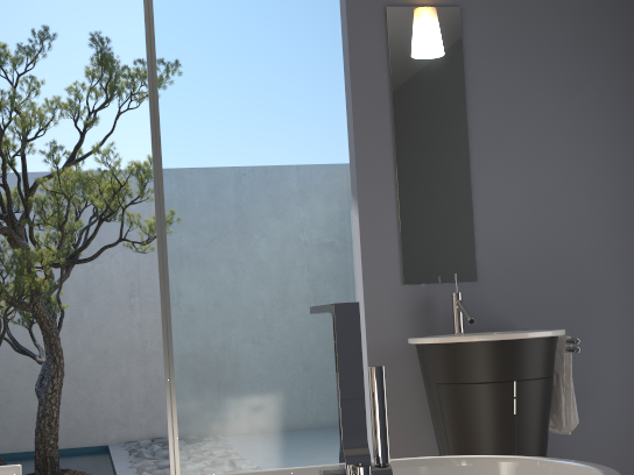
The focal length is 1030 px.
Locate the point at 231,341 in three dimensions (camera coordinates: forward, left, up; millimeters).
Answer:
(4593, 384, -468)

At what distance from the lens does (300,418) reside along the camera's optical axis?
4.63 meters

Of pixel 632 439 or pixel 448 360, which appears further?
pixel 632 439

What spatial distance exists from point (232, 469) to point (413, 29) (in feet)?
7.08

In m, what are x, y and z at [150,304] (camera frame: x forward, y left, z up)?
(10.33, 1.68, -0.68)

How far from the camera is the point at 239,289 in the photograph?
4.63 meters

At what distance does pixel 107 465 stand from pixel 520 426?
562cm

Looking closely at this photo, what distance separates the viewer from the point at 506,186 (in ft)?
15.9

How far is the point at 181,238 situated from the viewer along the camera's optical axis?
15.1ft

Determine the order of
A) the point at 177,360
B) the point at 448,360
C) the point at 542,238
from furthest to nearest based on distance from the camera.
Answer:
1. the point at 542,238
2. the point at 177,360
3. the point at 448,360

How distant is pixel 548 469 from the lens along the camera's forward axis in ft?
9.23

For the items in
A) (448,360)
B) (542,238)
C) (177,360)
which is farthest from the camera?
(542,238)

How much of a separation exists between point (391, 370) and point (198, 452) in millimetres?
936

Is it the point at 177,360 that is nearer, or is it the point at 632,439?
the point at 177,360

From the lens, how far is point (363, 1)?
477 centimetres

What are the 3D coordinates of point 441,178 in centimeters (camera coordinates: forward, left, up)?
(476, -57, 27)

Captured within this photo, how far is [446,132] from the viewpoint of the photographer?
4792mm

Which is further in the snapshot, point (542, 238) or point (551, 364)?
point (542, 238)

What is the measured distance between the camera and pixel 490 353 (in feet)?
13.2

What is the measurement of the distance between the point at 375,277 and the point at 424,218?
0.36 meters

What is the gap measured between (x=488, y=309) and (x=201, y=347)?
1.33 m

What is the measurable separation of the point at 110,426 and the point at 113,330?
965mm

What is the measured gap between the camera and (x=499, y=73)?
489cm
